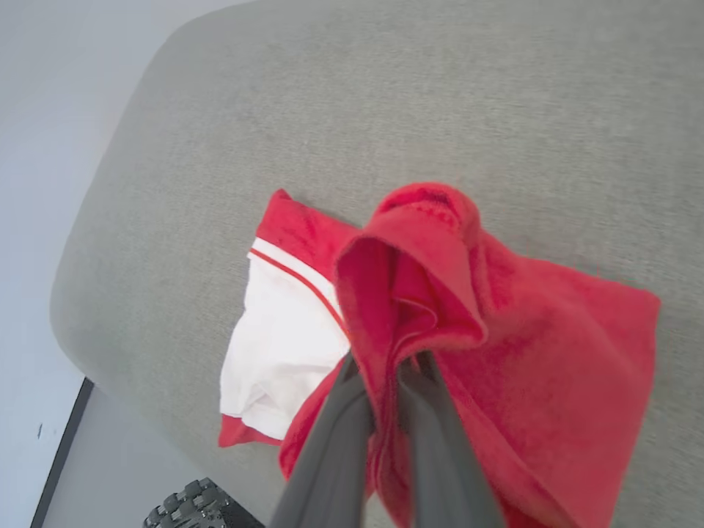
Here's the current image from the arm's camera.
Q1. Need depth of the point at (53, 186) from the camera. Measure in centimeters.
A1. 85.2

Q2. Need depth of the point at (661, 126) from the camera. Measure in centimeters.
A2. 19.0

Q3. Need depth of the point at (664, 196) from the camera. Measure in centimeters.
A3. 17.9

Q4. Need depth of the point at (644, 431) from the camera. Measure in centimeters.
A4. 15.9

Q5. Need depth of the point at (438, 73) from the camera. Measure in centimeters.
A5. 27.8

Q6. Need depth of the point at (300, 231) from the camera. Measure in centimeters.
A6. 26.7

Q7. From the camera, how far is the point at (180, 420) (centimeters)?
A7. 31.8

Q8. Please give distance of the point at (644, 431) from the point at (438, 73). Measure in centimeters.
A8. 27.1

